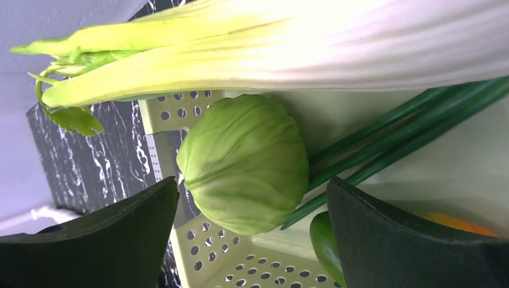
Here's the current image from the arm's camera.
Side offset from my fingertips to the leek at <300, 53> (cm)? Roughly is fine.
2 centimetres right
